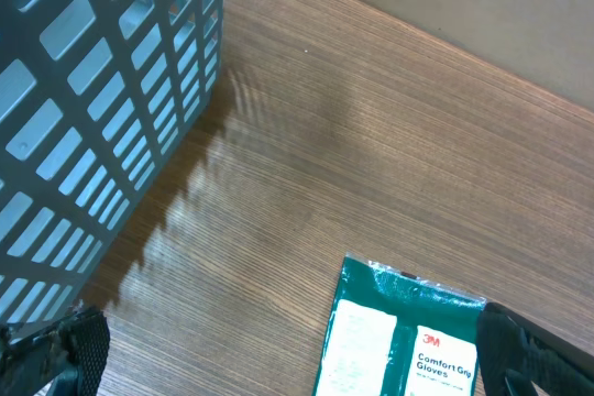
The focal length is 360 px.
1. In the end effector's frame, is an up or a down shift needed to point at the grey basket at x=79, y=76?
It's up in the gripper's frame.
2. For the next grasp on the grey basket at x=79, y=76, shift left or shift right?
From what I can see, left.
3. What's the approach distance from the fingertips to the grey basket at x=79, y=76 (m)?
Approx. 0.093m.
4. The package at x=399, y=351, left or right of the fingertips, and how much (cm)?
Maybe 8.9cm to the right.
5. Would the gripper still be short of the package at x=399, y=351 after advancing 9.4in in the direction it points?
No.
